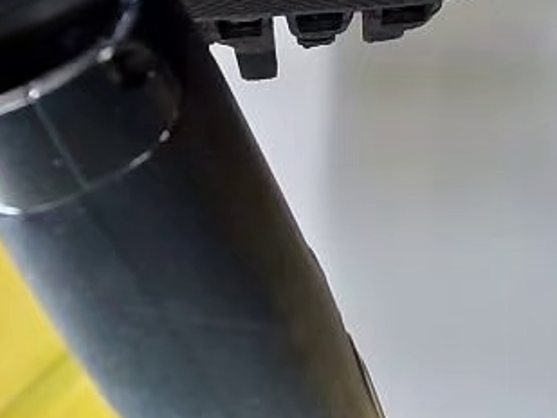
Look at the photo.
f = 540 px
Does pixel (172, 74) lie farther from the camera than pixel (309, 0)? no
Camera-to-pixel (105, 294) range, in m? Digits only. 0.068
Range to pixel (168, 319), in m? Digits only. 0.070
If I drew a straight line from pixel (206, 226) to pixel (309, 0), how long would it be, in m? Digits only. 0.039
